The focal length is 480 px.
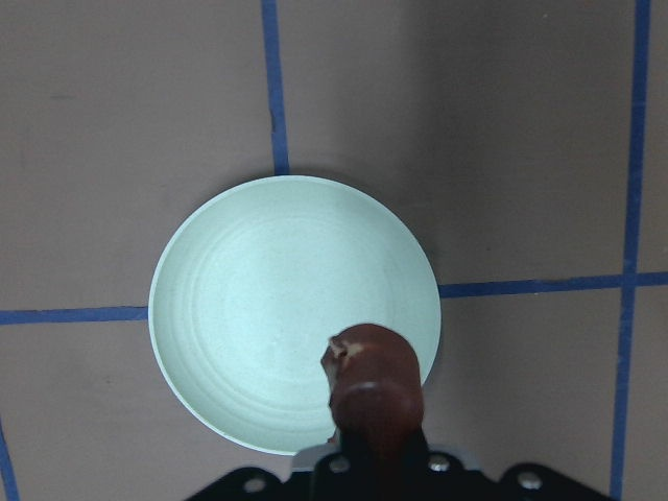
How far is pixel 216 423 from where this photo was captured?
1.146ft

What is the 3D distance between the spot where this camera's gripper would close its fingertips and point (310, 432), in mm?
214

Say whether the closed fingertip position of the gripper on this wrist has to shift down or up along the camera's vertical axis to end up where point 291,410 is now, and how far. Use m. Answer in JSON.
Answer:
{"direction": "down", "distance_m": 0.063}

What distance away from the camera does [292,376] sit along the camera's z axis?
0.361m

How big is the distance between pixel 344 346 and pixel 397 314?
7.97 inches

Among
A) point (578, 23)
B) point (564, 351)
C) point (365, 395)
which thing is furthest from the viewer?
point (564, 351)

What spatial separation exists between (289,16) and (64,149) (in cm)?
18.1

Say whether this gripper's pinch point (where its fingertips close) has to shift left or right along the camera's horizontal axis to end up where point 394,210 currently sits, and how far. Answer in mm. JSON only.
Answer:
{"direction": "right", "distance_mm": 27}

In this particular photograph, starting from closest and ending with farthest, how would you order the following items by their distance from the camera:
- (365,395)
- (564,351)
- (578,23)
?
(365,395) → (578,23) → (564,351)

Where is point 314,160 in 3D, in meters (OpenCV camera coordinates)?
(-0.017, -0.062, 0.334)

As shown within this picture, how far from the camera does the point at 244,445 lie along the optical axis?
34.8 cm

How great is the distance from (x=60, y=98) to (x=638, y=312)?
436 mm

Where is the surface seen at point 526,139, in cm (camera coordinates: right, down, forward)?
(12.8, -7.5, 32.9)

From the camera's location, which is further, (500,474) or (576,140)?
(500,474)

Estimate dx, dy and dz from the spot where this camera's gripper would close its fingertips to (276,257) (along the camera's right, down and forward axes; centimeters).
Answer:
(-5.6, -5.3, 18.3)

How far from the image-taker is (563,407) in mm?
366

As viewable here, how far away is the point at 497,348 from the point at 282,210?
0.615 ft

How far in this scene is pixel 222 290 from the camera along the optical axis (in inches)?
13.69

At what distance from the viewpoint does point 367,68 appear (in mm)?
322

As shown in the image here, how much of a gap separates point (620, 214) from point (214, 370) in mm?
311

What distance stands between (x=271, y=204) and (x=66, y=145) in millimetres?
150

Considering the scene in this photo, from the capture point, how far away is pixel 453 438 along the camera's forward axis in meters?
0.373

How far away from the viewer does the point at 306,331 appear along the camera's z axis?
0.353 m

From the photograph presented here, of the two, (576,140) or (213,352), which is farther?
(213,352)

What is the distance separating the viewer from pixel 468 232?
342 mm

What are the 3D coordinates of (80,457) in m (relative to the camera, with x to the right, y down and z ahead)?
(-0.205, 0.166, 0.383)
